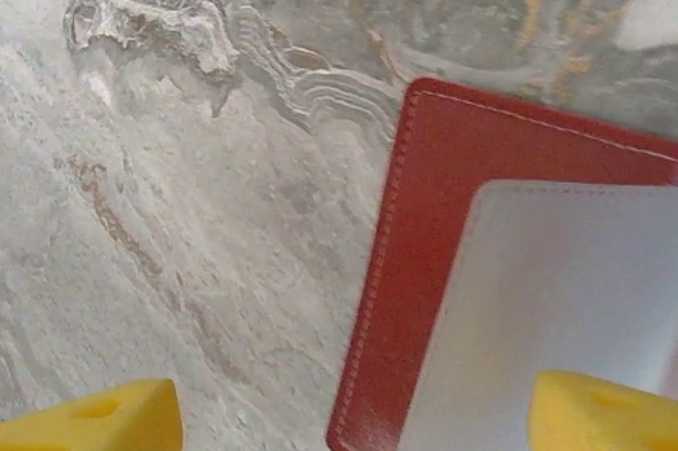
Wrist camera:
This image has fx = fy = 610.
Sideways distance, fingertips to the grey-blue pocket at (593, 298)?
5.0 cm right
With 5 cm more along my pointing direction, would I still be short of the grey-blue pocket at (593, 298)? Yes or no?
no
